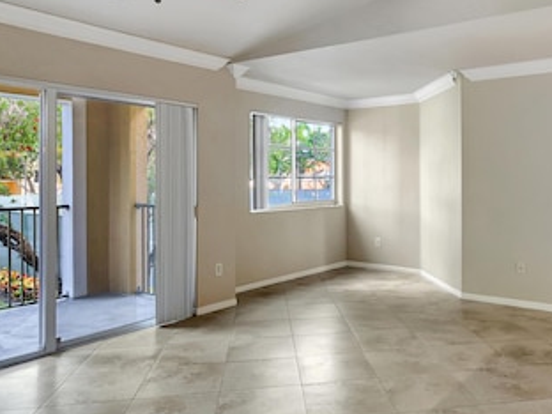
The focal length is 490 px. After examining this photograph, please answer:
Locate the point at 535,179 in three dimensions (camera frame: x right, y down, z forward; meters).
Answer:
(2.67, -0.27, 4.61)

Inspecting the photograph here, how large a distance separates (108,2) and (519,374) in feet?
13.3

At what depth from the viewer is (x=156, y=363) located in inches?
157

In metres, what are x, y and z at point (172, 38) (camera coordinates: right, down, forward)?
(-0.90, -1.54, 4.51)

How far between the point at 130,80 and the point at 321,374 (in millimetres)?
2963

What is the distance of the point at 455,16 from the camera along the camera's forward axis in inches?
133

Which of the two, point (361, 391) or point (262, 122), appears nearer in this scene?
point (361, 391)

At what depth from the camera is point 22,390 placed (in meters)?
3.67

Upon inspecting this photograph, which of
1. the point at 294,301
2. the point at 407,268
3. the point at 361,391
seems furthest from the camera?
the point at 407,268

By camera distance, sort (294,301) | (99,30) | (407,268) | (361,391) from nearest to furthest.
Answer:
(361,391) → (99,30) → (294,301) → (407,268)

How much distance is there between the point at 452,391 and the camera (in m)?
3.10

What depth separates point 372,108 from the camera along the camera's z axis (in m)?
6.99

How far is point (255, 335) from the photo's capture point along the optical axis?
4477mm

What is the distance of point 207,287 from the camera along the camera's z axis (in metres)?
5.30

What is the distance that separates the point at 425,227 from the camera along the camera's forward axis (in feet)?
20.9

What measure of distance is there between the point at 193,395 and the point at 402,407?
4.36 feet

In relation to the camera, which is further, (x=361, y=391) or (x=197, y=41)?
(x=197, y=41)

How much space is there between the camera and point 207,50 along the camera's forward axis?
4853 millimetres

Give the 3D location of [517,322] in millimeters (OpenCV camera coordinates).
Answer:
(2277, 1090, 4350)

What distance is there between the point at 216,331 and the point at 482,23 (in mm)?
3467

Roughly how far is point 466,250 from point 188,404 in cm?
333

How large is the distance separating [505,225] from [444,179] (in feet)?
3.32

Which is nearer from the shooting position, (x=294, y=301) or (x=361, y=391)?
(x=361, y=391)
